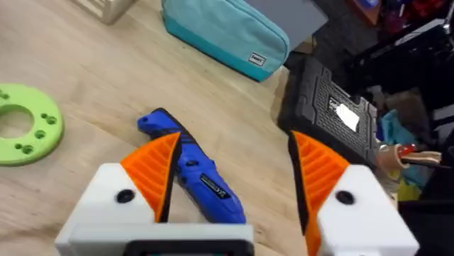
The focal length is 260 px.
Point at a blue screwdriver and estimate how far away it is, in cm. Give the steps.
Position in the image: (191, 167)
Edges: (179, 180), (208, 158)
Apparent size = √((208 - 179)² + (180 - 158)²) = 36 px
True size ≈ 4.8 cm
Distance from the camera = focal length × true size / apparent size = 260 × 4.8 / 36 = 34.7 cm
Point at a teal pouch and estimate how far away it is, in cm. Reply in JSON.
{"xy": [227, 32], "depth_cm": 43.0}
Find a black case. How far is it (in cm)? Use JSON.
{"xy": [333, 107], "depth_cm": 51.1}
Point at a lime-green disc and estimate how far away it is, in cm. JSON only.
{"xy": [25, 124], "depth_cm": 29.2}
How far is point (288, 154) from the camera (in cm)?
49.2
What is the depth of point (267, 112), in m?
0.499
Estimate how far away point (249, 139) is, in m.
0.457
